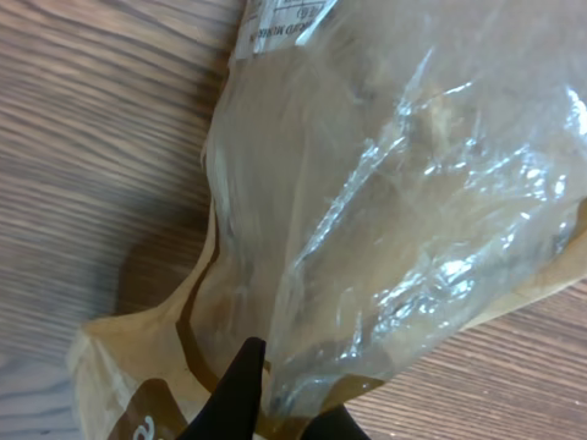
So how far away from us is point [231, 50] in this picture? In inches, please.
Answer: 6.5
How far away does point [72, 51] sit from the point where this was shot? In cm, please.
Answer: 15.6
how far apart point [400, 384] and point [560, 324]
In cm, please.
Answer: 9.5
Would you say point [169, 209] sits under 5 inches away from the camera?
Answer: no
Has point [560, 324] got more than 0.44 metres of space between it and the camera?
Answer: no
